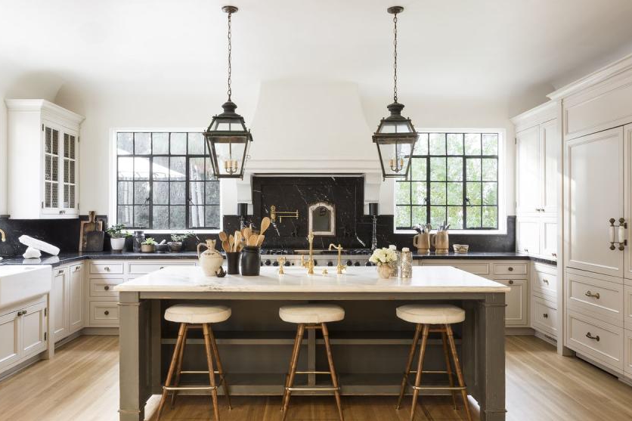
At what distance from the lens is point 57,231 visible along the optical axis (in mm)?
5933

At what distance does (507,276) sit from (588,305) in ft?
3.99

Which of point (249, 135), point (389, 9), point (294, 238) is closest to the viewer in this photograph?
point (249, 135)

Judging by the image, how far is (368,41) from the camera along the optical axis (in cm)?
450

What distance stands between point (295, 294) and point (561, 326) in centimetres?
299

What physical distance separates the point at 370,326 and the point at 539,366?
1842 millimetres

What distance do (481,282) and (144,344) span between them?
228 centimetres

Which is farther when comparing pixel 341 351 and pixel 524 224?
pixel 524 224

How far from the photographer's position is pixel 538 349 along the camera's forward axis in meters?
5.04

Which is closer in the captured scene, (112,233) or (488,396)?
(488,396)

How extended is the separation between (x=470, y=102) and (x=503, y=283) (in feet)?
7.39

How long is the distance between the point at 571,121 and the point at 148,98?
4.70 metres

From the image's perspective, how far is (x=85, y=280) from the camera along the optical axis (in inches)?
214

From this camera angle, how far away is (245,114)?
20.1 ft

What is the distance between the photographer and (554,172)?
5277mm

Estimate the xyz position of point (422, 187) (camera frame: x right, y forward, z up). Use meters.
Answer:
(1.36, 6.43, 0.30)

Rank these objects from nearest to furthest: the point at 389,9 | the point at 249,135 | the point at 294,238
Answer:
the point at 249,135 < the point at 389,9 < the point at 294,238

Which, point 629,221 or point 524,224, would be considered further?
point 524,224

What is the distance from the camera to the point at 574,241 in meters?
4.62

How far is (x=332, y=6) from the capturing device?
373 centimetres

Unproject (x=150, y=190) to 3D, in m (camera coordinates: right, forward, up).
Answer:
(-2.10, 6.28, 0.26)

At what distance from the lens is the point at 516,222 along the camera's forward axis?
20.4 feet

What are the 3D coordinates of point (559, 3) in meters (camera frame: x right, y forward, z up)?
(1.79, 3.70, 1.52)
